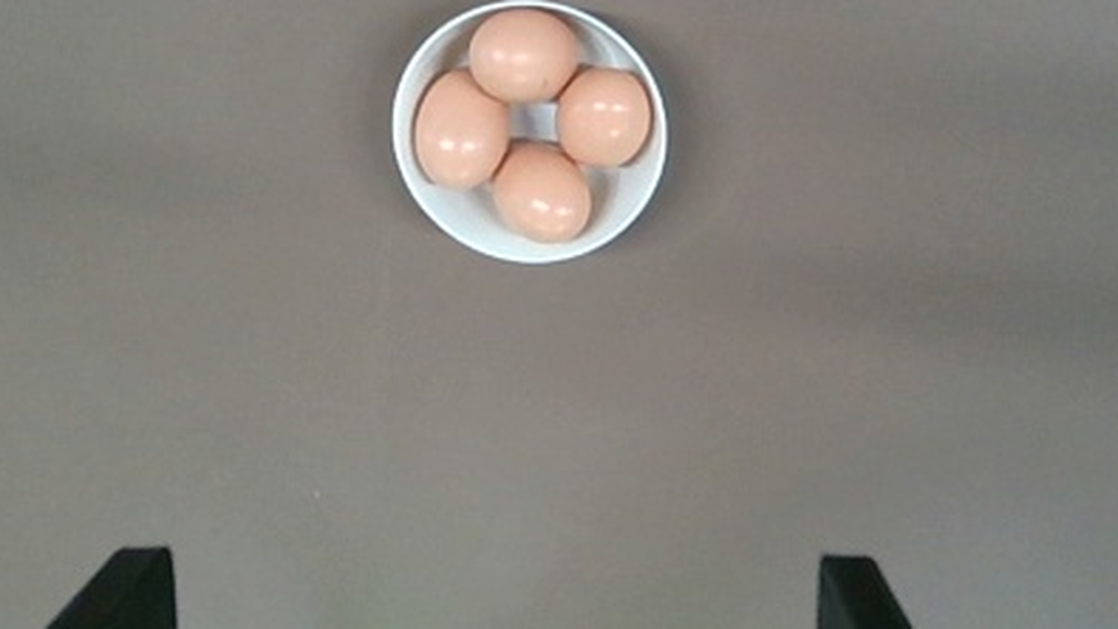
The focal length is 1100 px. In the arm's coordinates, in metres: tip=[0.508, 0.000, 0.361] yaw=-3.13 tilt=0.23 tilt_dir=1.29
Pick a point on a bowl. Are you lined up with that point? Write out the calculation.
Bowl: at (530, 131)
Where the gripper would land: (597, 65)
Gap right in the picture ~ -0.030 m
Gap up in the picture ~ -0.032 m
Picture right, in the arm's axes = (cos(yaw), sin(yaw)) = (cos(-3.13), sin(-3.13)) = (-1.000, -0.012)
Picture up, in the arm's axes = (-sin(yaw), cos(yaw)) = (0.012, -1.000)
Move = gap right * picture right + gap up * picture up = -0.030 * (-1.000, -0.012) + (-0.032) * (0.012, -1.000) = (0.030, 0.032) m
Target = tip + move = (0.508, 0.000) + (0.030, 0.032) = (0.538, 0.032) m
Distance to move = sqrt(0.030**2 + 0.032**2) = 0.044 m
Lined up (within 0.02 m)? 0.044 >= 0.02, so no
